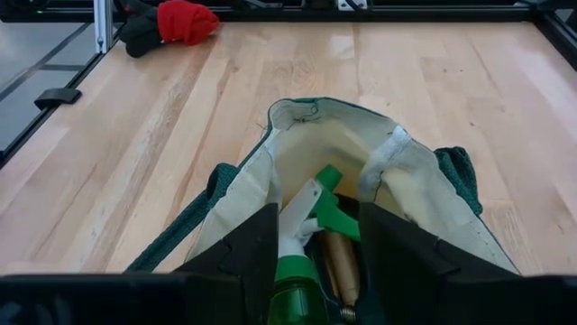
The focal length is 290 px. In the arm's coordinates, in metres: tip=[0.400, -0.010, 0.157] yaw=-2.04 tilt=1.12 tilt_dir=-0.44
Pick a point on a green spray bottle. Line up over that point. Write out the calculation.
Green spray bottle: pixel (302, 270)
Spot straight below the gripper: (315, 285)
Offset right in the picture ≈ -0.007 m
Offset up in the picture ≈ 0.009 m
Picture right, in the arm's axes = (cos(yaw), sin(yaw)) = (cos(-2.04), sin(-2.04)) = (-0.452, -0.892)
Picture up, in the arm's axes = (-sin(yaw), cos(yaw)) = (0.892, -0.452)
Move = offset right × picture right + offset up × picture up = -0.007 × (-0.452, -0.892) + 0.009 × (0.892, -0.452) = (0.011, 0.002) m
New position = tip + move = (0.400, -0.010) + (0.011, 0.002) = (0.411, -0.008) m
Length of the move = √(0.011² + 0.002²) = 0.011 m
Lined up before moving (within 0.02 m)? 0.011 < 0.02, so yes
